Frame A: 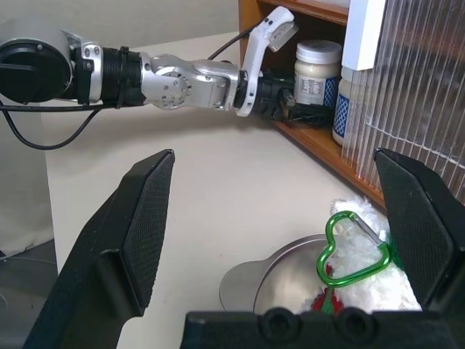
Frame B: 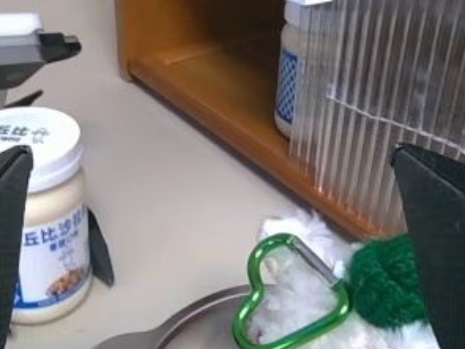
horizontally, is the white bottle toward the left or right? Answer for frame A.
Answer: right
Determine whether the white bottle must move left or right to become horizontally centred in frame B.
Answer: right
